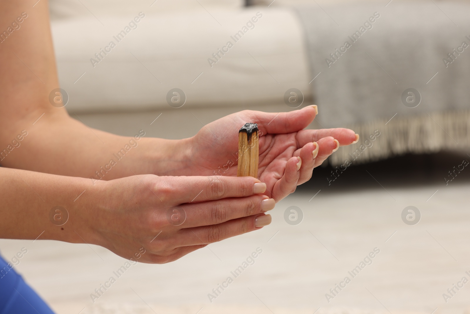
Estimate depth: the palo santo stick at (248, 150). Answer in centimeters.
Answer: The range from the camera to the palo santo stick at (248, 150) is 57.6 cm.
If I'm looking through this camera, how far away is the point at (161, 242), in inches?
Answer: The point at (161, 242) sits 21.6 in from the camera.
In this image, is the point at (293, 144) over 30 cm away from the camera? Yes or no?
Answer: yes
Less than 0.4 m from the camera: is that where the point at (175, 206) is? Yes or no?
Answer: no
